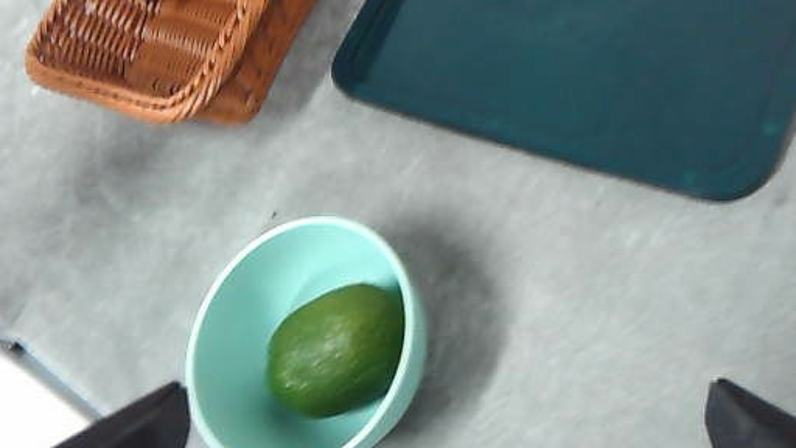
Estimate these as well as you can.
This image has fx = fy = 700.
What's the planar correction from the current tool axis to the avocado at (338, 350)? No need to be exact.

To center the avocado at (338, 350) on the tool axis, the gripper moves 5 cm left and 10 cm down.

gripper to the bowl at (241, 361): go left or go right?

Measured against the claw, the bowl at (241, 361) lies left.

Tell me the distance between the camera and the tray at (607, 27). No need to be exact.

The tray at (607, 27) lies at roughly 38 cm from the camera.

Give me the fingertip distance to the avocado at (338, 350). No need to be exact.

The separation between the fingertips and the avocado at (338, 350) measures 21 cm.

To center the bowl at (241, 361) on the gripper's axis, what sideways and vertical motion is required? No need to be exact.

To line the gripper up with the bowl at (241, 361) in its own frame, it should move 10 cm left and 12 cm down.

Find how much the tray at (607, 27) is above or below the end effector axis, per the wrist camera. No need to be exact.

Measured in the wrist cam image, the tray at (607, 27)'s vertical distance from the end effector's aim line is 4 cm up.

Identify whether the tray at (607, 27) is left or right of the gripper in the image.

The side of the gripper that the tray at (607, 27) is on is the right.

